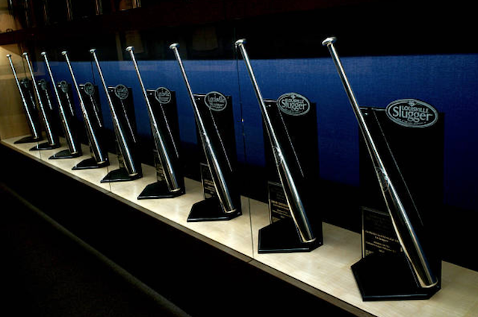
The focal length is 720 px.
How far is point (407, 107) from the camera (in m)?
2.249
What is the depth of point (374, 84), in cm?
266.8
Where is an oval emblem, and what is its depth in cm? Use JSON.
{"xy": [411, 113], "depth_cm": 224.7}
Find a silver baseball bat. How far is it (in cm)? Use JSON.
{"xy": [387, 188], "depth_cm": 233.6}
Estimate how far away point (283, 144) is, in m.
2.683
